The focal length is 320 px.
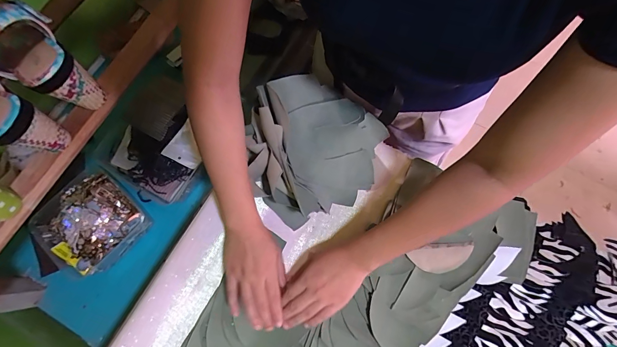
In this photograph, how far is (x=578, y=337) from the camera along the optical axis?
17.79 inches

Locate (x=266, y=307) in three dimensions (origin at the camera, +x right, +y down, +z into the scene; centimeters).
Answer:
(-5.6, 18.1, 43.0)

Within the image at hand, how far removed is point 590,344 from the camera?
1.467 feet

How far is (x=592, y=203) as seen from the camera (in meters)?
1.31

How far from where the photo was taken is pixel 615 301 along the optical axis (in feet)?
1.50

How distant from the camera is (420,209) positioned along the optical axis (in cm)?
37.6

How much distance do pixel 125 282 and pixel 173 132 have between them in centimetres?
30.5

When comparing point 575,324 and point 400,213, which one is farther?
point 575,324

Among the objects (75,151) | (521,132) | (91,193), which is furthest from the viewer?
(91,193)

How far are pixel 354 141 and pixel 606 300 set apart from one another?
0.43 m

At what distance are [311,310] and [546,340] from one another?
339 mm

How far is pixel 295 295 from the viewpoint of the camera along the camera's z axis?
43.4cm

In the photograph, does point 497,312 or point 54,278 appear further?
point 54,278

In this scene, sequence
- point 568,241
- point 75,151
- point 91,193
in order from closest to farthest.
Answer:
point 75,151, point 568,241, point 91,193

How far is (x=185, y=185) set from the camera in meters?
0.61

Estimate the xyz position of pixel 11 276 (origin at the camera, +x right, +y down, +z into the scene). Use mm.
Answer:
(-560, 194, 601)

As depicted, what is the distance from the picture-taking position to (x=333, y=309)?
0.43 m

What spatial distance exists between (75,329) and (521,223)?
798 mm

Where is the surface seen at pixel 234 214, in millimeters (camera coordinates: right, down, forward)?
(-100, 56, 430)

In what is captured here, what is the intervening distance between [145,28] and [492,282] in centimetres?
62.6

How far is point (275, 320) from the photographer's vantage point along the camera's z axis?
0.43m

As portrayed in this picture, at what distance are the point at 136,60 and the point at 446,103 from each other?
1.543ft
